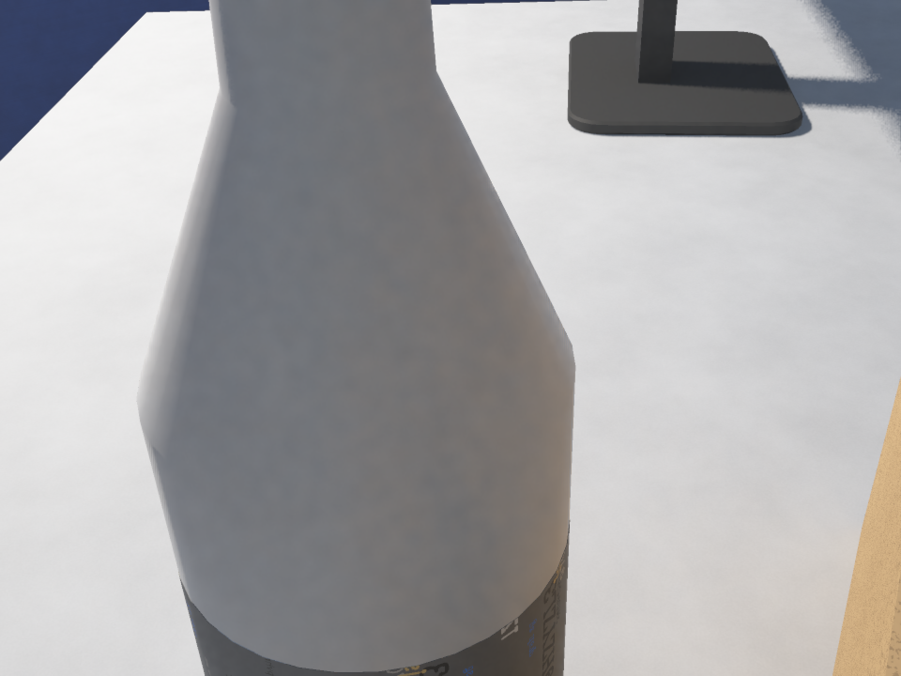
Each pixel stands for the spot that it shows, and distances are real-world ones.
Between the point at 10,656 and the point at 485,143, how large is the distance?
1.595 ft

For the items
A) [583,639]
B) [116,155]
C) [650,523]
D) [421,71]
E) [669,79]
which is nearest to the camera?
[421,71]

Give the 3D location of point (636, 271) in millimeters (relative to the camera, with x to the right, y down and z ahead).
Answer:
(105, -37, 571)

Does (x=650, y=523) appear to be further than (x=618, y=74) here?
No

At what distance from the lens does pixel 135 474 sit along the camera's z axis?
44.0 cm

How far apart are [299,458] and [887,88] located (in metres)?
0.775

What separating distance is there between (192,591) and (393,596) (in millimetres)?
41

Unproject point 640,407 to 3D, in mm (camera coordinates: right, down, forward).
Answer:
(88, 32, 468)

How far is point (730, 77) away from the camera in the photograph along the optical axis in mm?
801

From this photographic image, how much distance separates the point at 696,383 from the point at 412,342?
35.9cm

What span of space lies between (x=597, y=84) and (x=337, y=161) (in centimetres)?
69.4

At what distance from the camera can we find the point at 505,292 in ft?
0.509

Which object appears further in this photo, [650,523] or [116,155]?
[116,155]

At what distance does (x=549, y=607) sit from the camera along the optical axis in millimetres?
186

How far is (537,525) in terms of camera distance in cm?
16.9

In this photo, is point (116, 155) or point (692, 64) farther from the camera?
point (692, 64)

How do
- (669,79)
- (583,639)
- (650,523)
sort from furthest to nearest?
(669,79) > (650,523) > (583,639)

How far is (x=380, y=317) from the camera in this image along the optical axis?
0.468 feet

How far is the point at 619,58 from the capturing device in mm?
848

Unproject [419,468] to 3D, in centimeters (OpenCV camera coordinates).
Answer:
(-0.4, 1.9, 14.8)

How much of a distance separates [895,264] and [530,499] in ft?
1.553

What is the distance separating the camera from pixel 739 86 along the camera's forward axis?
30.81 inches

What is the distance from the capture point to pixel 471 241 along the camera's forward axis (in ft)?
0.491
